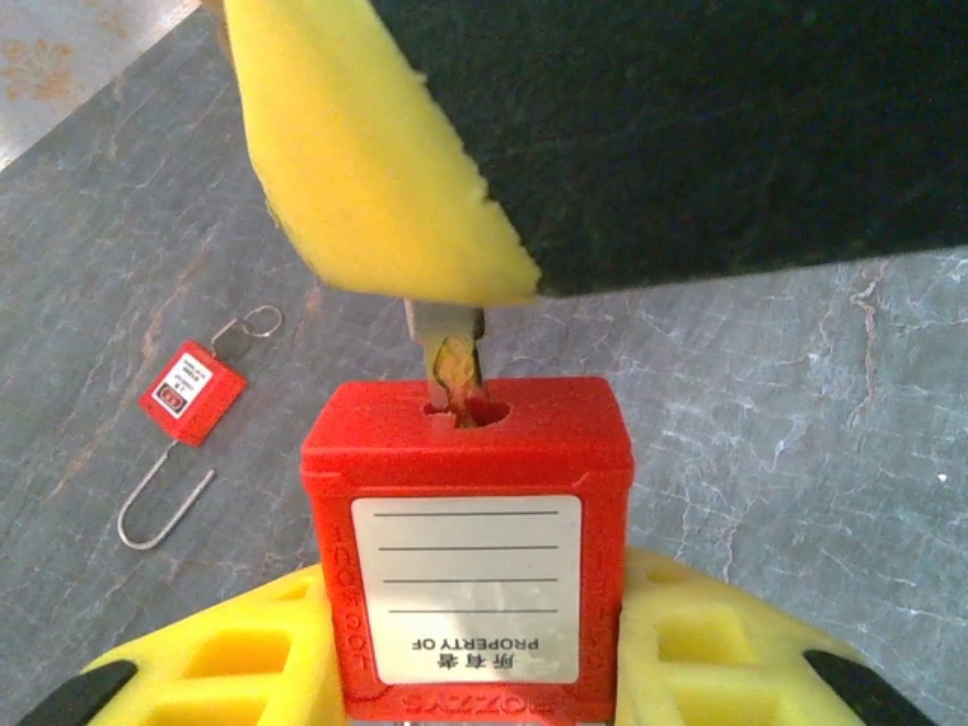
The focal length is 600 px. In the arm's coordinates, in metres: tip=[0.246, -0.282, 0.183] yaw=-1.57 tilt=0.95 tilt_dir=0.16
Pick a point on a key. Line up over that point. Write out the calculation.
Key: at (449, 345)
Spot straight below the gripper: (484, 584)
Offset right in the picture ≈ 0.005 m (measured parallel to the ground, though from here the point appears left of the landing spot)
Offset up in the picture ≈ 0.022 m
Picture right, in the arm's axes = (cos(yaw), sin(yaw)) = (cos(-1.57), sin(-1.57)) = (0.001, -1.000)
Picture up, in the arm's axes = (-sin(yaw), cos(yaw)) = (1.000, 0.001)
Move = offset right · picture right + offset up · picture up = 0.005 · (0.001, -1.000) + 0.022 · (1.000, 0.001) = (0.022, -0.005) m
Goal = tip + move = (0.246, -0.282) + (0.022, -0.005) = (0.268, -0.287) m
Length of the move = √(0.022² + (-0.005)²) = 0.023 m
Lined up before moving (within 0.02 m)? 0.023 ≥ 0.02, so no
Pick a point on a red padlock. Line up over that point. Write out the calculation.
Red padlock: at (466, 530)
Spot straight below the gripper: (484, 584)
Offset right in the picture ≈ 0.005 m (measured parallel to the ground, though from here the point appears left of the landing spot)
Offset up in the picture ≈ 0.002 m
Picture right, in the arm's axes = (cos(yaw), sin(yaw)) = (cos(-1.57), sin(-1.57)) = (0.001, -1.000)
Picture up, in the arm's axes = (-sin(yaw), cos(yaw)) = (1.000, 0.001)
Move = offset right · picture right + offset up · picture up = 0.005 · (0.001, -1.000) + 0.002 · (1.000, 0.001) = (0.002, -0.005) m
Goal = tip + move = (0.246, -0.282) + (0.002, -0.005) = (0.248, -0.287) m
Length of the move = √(0.002² + (-0.005)²) = 0.005 m
Lined up before moving (within 0.02 m)? 0.005 < 0.02, so yes
